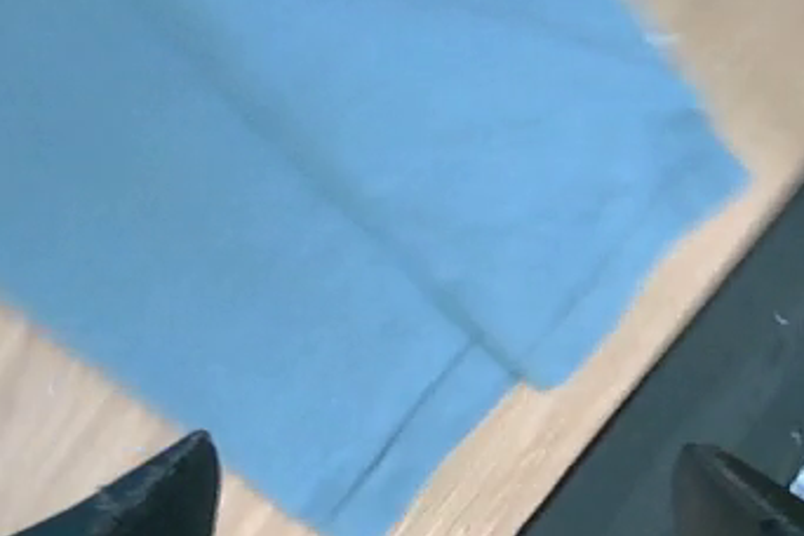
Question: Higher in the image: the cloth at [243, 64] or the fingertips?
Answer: The cloth at [243, 64].

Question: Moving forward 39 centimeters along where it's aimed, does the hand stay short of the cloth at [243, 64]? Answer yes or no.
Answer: No.

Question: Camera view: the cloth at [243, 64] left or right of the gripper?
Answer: Left.

